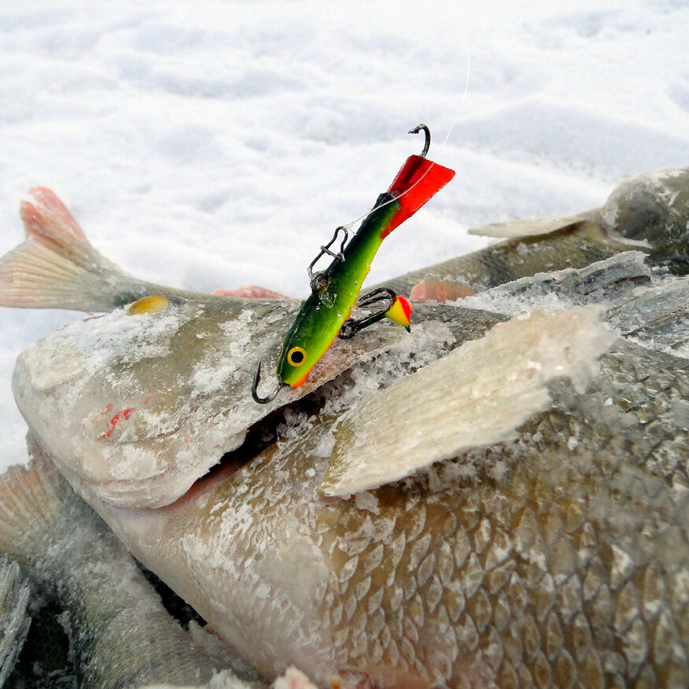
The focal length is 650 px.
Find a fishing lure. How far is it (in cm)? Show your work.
Position in the image: (354, 274)
Edges: (267, 402), (429, 133)
Size in pixels = sqrt((429 - 267)**2 + (402 - 133)**2) = 314 px
Physical size ~ 6.3 cm
Depth = focal length * physical size / size in pixels = 650 * 6.3 / 314 = 13.0 cm
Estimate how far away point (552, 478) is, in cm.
12.5
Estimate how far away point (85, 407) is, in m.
0.165
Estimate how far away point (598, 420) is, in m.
0.129
